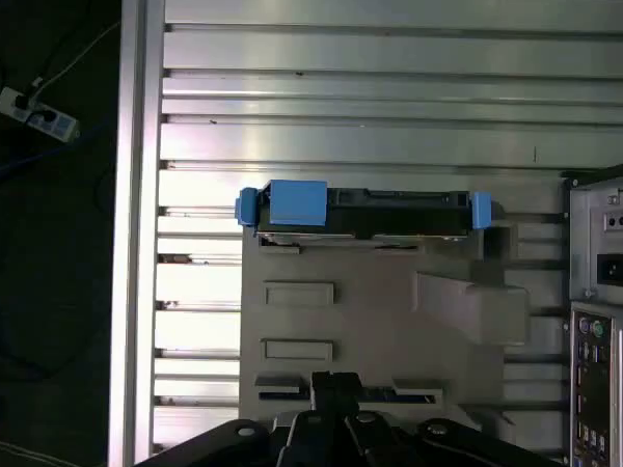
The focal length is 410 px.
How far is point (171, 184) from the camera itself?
0.347m

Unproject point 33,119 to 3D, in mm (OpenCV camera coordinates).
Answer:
(-790, -324, 1150)

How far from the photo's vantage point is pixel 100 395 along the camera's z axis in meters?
1.159

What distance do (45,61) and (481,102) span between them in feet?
4.264

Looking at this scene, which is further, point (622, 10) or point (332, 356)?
point (622, 10)

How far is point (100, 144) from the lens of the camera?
3.876 ft

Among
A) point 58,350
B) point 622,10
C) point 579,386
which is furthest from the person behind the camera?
point 58,350

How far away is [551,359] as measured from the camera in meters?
0.349

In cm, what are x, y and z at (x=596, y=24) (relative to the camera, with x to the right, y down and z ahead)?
(24.7, -18.1, 35.7)

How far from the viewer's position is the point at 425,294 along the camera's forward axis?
322mm

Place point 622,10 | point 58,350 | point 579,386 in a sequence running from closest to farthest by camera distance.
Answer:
point 579,386, point 622,10, point 58,350

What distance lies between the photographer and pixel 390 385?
0.337 meters

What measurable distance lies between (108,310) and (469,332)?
1179 mm

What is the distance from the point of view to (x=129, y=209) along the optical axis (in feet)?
1.128

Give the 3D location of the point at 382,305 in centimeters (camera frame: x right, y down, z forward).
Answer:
(5.8, 5.9, 33.7)

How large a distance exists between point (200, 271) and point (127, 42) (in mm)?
207

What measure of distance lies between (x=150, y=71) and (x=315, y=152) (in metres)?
0.158

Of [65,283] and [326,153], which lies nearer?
[326,153]

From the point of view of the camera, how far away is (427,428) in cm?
11.1

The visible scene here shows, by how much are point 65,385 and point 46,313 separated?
8.37 inches

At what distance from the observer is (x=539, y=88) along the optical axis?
0.355 meters

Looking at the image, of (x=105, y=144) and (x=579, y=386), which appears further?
(x=105, y=144)

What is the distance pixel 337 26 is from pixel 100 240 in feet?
3.450
